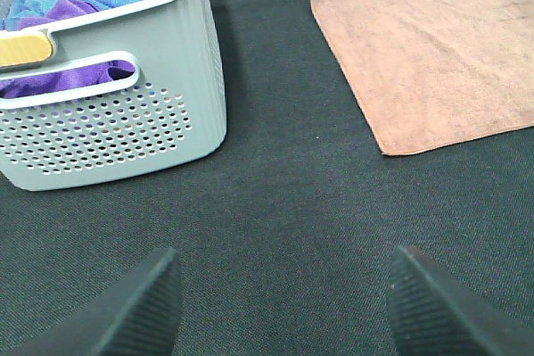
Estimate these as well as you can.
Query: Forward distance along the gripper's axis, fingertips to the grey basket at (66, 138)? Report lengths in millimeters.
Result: 280
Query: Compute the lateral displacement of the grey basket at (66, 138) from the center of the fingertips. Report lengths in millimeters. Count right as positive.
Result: -190
